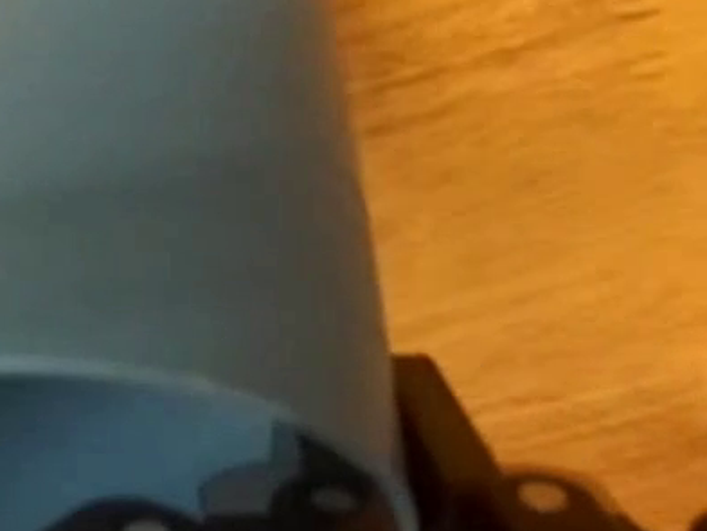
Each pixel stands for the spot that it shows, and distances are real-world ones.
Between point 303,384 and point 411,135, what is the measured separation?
97mm

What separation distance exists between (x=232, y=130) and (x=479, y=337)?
3.79 inches

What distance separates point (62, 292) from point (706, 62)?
0.126 metres

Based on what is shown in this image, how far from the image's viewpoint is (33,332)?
12.0 cm

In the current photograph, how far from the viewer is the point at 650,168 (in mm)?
222

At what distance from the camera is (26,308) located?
0.122 m

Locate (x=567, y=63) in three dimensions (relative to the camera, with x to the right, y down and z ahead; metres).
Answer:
(0.032, -0.031, 0.215)

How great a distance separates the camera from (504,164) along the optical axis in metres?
0.222

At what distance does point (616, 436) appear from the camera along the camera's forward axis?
24.3cm

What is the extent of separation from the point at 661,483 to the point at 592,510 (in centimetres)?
12.0

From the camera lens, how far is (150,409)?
18.7 centimetres

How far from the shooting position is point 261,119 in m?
0.154

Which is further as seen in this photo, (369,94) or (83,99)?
(369,94)

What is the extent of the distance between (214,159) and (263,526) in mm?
41

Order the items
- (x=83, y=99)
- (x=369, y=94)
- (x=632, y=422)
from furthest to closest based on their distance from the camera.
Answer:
1. (x=632, y=422)
2. (x=369, y=94)
3. (x=83, y=99)

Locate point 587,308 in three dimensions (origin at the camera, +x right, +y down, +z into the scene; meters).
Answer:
(0.039, 0.007, 0.232)

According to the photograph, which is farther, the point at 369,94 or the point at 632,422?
the point at 632,422

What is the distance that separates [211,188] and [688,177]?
0.351 ft

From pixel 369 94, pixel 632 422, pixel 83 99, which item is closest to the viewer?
pixel 83 99

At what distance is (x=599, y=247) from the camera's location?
8.97 inches

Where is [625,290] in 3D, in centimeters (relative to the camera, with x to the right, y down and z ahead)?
(4.4, 0.4, 23.1)

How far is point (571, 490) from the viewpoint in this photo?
0.135 metres
